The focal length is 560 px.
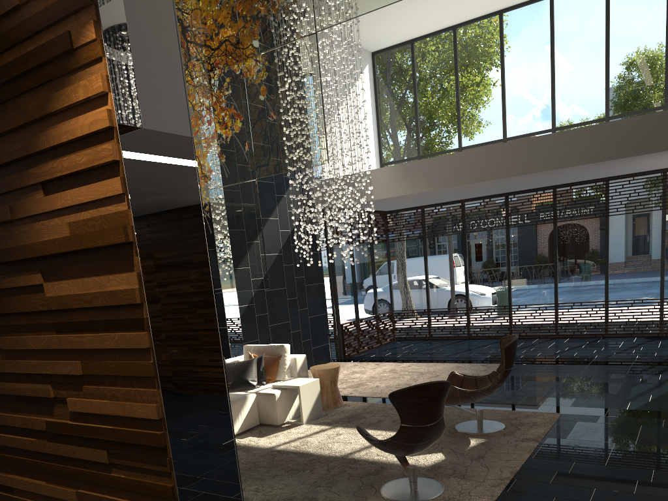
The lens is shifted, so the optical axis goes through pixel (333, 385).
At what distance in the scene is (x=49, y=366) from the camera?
6.85ft

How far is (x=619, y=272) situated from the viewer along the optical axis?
394 inches

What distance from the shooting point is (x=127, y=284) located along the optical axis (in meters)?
1.77

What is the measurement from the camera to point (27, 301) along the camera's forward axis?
2.06 m

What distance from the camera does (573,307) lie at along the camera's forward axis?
10.5 meters

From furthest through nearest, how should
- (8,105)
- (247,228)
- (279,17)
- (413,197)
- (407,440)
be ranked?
(413,197) > (407,440) > (247,228) > (279,17) > (8,105)

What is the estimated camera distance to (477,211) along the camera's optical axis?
437 inches

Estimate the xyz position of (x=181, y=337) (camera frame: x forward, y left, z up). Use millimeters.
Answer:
(1892, 514, 162)

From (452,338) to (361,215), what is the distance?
3183 millimetres

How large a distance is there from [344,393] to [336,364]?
79 centimetres

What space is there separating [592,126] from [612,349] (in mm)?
3446

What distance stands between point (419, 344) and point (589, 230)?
3777 mm

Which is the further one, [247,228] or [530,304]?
[530,304]

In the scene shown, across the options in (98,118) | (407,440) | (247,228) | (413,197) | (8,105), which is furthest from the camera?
(413,197)

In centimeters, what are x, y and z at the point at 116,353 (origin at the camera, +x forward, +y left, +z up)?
(189, 73, 11)

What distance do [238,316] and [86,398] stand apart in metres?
6.50

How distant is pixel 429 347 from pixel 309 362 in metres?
2.66

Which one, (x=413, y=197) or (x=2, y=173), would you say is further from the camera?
(x=413, y=197)

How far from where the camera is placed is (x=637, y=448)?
4755mm

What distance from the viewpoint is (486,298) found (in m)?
11.4

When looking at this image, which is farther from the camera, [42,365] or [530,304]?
[530,304]

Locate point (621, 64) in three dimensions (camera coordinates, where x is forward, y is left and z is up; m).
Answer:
(9.31, -4.76, 5.31)

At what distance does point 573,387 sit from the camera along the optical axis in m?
7.00
